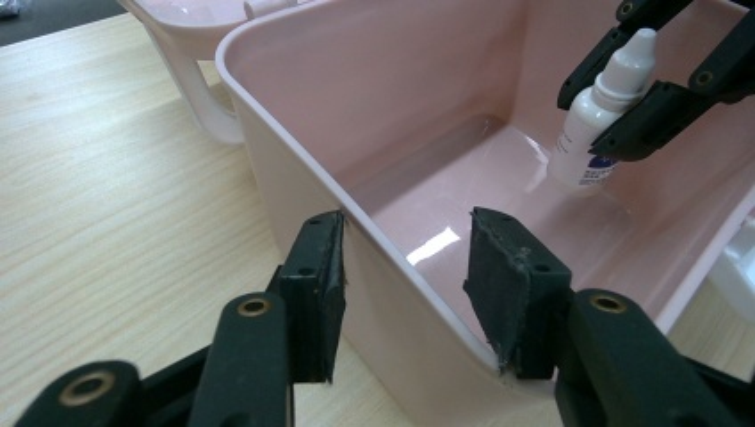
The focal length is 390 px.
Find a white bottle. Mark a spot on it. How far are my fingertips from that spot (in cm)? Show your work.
Where the fingertips would meet: pixel (410, 239), depth ≈ 11.4 cm
White bottle: pixel (581, 169), depth ≈ 19.3 cm
Forward = object depth − fingertip depth = 19.3 − 11.4 = 7.9 cm
Right of the fingertips ≈ 9.2 cm
Down from the fingertips ≈ -3.0 cm
Straight-line distance = √(forward² + right² + down²) = √(7.9² + 9.2² + (-3.0)²) = 12.5 cm
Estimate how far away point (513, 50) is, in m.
0.28
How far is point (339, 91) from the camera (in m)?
0.21
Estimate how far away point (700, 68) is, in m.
0.14
